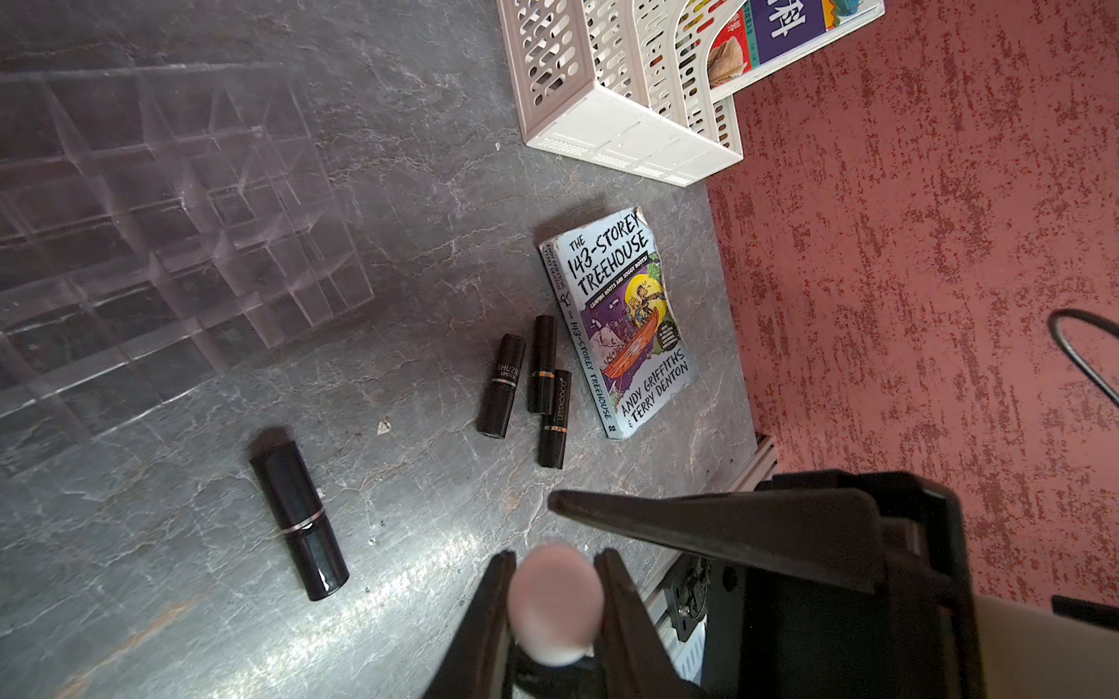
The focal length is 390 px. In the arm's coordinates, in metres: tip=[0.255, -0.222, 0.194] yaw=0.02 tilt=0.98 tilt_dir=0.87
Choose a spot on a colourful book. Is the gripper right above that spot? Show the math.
Colourful book: at (600, 260)
Where the gripper would land: (328, 493)
Gap right in the picture: about 0.213 m
Gap up in the picture: about 0.187 m
Picture right, in the arm's axes = (cos(yaw), sin(yaw)) = (cos(0.02), sin(0.02)) = (1.000, 0.020)
Picture up, in the arm's axes = (-sin(yaw), cos(yaw)) = (-0.020, 1.000)
Move = gap right * picture right + gap up * picture up = 0.213 * (1.000, 0.020) + 0.187 * (-0.020, 1.000) = (0.209, 0.191) m
New position = tip + move = (0.255, -0.222) + (0.209, 0.191) = (0.464, -0.031) m
Length of the move = sqrt(0.209^2 + 0.191^2) = 0.283 m
Lined up (within 0.02 m)? 0.283 >= 0.02, so no
